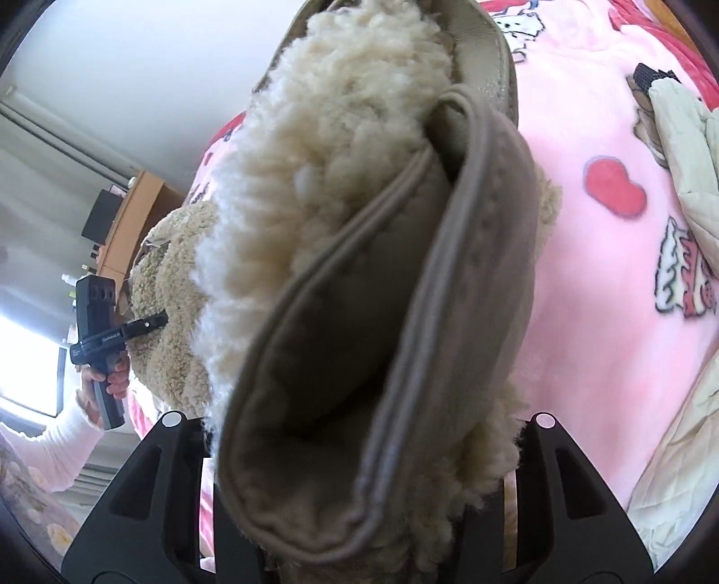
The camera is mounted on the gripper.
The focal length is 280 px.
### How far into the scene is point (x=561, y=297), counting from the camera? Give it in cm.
14.9

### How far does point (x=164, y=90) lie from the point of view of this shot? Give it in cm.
78.9

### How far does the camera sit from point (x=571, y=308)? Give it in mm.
143

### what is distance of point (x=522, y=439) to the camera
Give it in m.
0.067

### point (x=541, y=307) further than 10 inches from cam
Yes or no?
no

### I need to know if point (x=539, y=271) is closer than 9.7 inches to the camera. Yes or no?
yes

